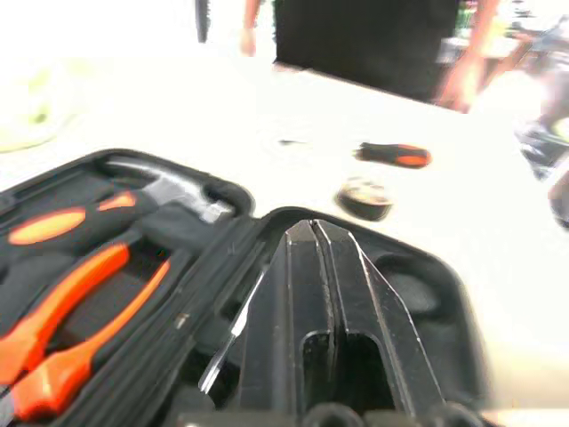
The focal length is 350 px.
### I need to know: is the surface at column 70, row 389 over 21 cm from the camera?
No.

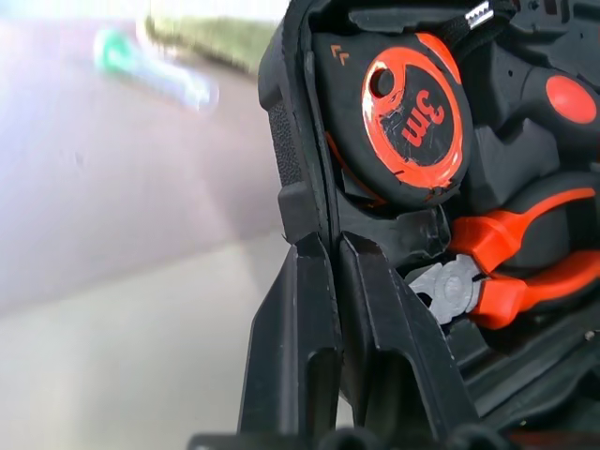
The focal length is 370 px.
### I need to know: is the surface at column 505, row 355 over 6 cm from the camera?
Yes.

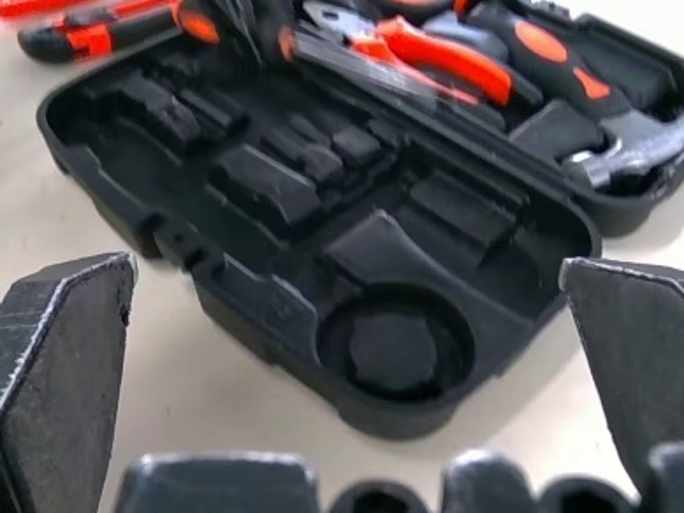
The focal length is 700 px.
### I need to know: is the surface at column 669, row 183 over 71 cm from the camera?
No.

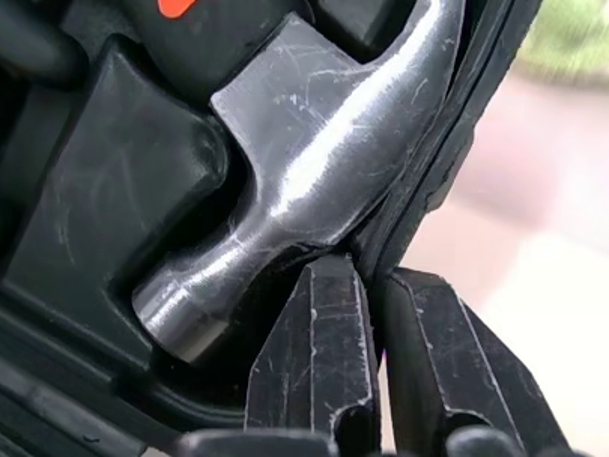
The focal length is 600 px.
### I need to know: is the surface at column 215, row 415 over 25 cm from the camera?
No.

